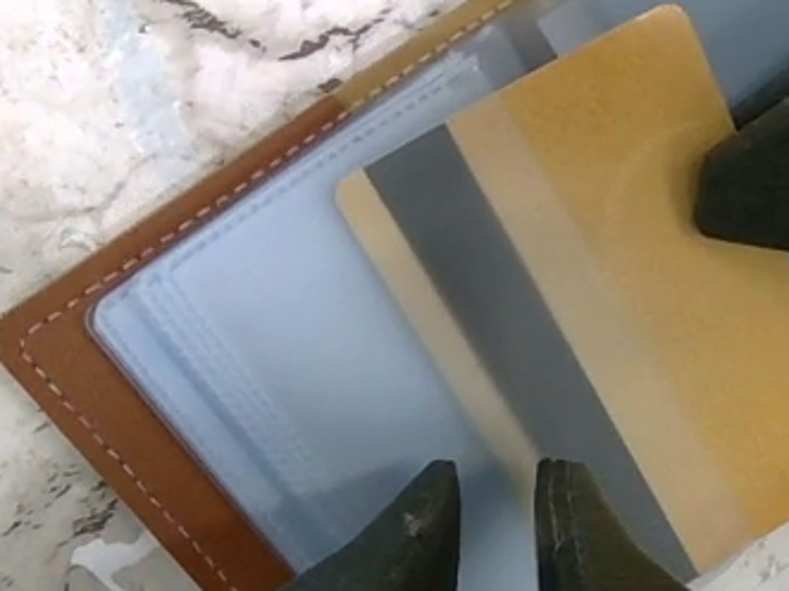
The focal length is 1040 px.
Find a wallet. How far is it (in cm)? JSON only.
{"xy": [246, 344], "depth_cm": 14.3}
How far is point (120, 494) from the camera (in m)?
0.144
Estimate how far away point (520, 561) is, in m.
0.162
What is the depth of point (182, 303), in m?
0.140
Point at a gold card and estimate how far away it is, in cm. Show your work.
Position in the image: (616, 280)
Edge pixels: (503, 92), (749, 542)
Span in the image = sqrt((749 - 503)^2 + (542 - 92)^2) = 513 px
Actual span: about 8.1 cm
Depth = focal length * actual span / span in the image = 1040 * 8.1 / 513 = 16.4 cm
